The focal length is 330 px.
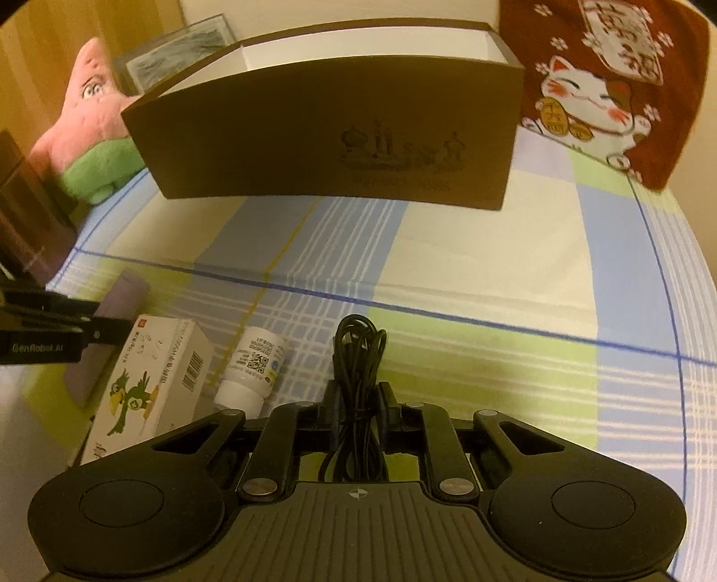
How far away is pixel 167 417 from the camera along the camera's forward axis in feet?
0.40

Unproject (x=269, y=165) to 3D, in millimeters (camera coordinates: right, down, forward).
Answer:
(-74, -120, 256)

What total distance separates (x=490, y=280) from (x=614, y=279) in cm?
10.3

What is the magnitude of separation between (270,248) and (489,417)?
20.7 centimetres

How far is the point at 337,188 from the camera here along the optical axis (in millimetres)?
264

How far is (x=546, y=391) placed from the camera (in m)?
0.16

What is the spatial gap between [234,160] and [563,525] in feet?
1.01

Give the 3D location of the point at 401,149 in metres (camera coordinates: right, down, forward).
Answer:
(0.031, -0.114, 0.217)

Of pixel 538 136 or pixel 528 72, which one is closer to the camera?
pixel 528 72

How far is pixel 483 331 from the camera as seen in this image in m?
0.19

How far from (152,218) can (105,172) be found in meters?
0.14

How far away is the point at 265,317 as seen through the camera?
0.21m

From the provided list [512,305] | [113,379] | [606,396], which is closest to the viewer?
[113,379]

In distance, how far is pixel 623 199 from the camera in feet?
0.78

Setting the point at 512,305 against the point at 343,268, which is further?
the point at 343,268

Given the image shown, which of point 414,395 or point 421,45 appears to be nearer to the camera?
point 414,395

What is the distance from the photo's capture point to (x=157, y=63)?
376 mm

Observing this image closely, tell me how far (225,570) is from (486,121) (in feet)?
0.79

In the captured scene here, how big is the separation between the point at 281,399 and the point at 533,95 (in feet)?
1.27

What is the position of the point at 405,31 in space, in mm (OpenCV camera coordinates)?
(58, -345, 306)

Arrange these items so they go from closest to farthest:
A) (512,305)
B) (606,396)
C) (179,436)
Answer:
(179,436)
(606,396)
(512,305)

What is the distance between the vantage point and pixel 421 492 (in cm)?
5.6

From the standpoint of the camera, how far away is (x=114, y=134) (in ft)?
0.98
